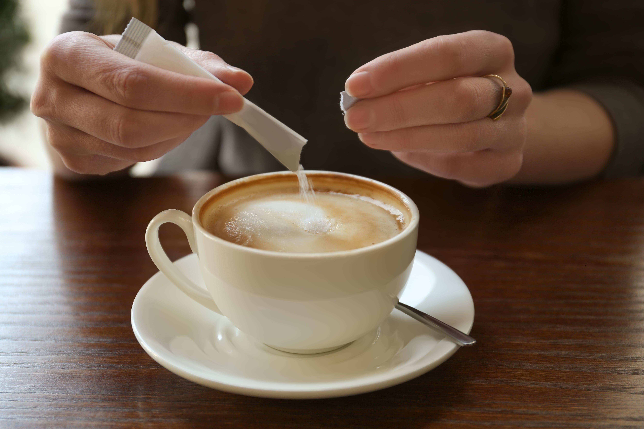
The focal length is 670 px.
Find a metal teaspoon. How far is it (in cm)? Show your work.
Pixel: (436, 325)
Edges: (396, 303), (474, 344)
Size in the image = sqrt((474 - 396)^2 + (344 - 303)^2) = 88 px
Actual size ≈ 3.8 cm
Depth = focal length * actual size / size in the image = 670 * 3.8 / 88 = 28.9 cm
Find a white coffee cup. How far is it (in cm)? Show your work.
Pixel: (294, 279)
Edges: (157, 265), (402, 285)
Size in the image = sqrt((402 - 157)^2 + (285 - 265)^2) = 246 px
Actual size ≈ 10.2 cm
Depth = focal length * actual size / size in the image = 670 * 10.2 / 246 = 27.8 cm
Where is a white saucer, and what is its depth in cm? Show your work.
Pixel: (289, 372)
Edges: (142, 343), (469, 328)
Size in the image = sqrt((469 - 142)^2 + (343 - 328)^2) = 327 px
Actual size ≈ 14.3 cm
Depth = focal length * actual size / size in the image = 670 * 14.3 / 327 = 29.3 cm
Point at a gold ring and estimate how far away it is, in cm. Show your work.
Pixel: (503, 99)
Edges: (498, 119), (501, 77)
Size in the image = sqrt((501 - 498)^2 + (119 - 77)^2) = 42 px
Actual size ≈ 2.3 cm
Depth = focal length * actual size / size in the image = 670 * 2.3 / 42 = 36.7 cm
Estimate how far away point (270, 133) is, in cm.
30.2
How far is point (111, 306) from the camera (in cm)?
33.5
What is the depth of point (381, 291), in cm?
28.3
